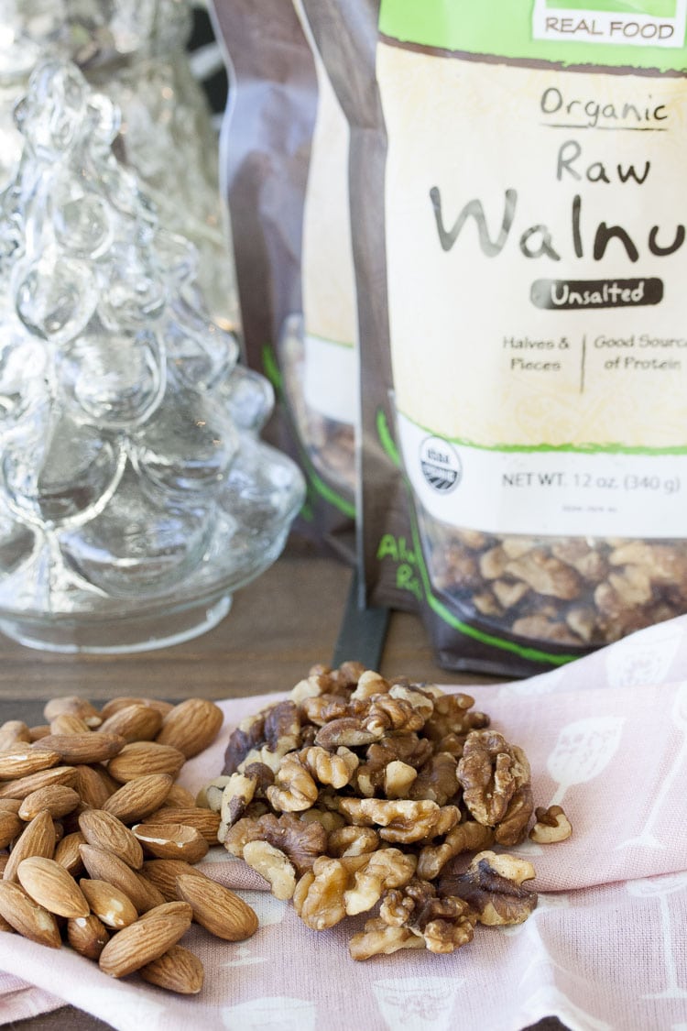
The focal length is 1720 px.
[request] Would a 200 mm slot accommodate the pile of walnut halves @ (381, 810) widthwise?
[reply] Yes
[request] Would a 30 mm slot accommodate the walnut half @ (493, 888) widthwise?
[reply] Yes
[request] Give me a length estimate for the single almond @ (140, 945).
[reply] 23 mm
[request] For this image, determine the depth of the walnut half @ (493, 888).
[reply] 415 mm
